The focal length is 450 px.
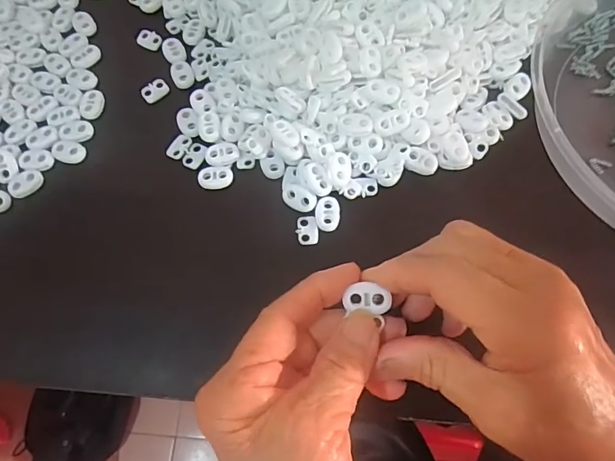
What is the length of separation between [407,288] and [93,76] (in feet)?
0.909

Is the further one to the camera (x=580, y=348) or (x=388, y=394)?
(x=388, y=394)

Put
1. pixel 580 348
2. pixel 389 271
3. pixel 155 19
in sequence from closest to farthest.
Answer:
pixel 580 348 < pixel 389 271 < pixel 155 19

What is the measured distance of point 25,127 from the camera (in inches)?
12.27

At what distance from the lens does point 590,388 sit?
0.522ft

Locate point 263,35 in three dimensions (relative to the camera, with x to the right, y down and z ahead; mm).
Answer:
(-31, -137, 314)

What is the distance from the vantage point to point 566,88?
1.018 feet

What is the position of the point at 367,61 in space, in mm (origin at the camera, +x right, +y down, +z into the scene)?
(38, -108, 287)

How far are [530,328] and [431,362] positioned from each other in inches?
1.87

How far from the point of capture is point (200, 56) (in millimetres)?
333

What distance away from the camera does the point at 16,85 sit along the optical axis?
1.068 feet

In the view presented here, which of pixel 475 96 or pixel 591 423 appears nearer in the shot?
pixel 591 423

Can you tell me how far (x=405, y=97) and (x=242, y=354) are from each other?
19.0 centimetres

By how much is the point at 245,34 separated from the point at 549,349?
26.9 centimetres

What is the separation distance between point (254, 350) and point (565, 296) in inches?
4.76

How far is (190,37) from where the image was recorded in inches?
13.26

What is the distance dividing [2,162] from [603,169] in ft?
1.286

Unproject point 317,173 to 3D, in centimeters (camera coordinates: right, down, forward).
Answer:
(0.7, -3.6, 28.4)

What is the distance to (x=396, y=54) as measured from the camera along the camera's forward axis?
0.292m

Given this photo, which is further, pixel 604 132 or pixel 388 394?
pixel 604 132

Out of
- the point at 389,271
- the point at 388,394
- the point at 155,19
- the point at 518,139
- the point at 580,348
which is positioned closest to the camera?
the point at 580,348

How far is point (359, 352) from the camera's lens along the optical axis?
0.190 m

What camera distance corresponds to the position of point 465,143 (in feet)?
0.948
